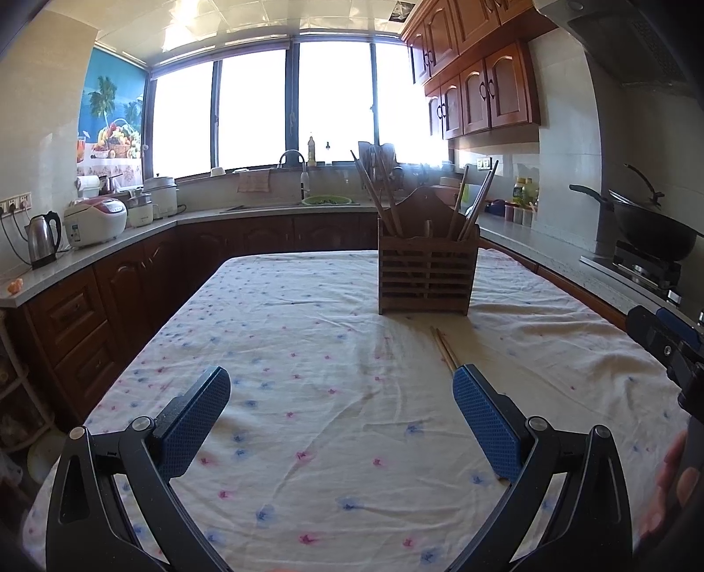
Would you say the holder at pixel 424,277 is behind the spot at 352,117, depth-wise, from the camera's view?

No.

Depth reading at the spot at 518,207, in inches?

Its depth is about 40 inches.

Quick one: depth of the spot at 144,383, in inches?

The depth is 9 inches.

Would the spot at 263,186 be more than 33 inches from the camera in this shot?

Yes.

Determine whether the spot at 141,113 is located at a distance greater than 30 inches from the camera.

Yes.

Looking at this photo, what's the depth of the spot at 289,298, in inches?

18 inches or so.

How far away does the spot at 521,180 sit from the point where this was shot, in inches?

Roughly 44 inches.

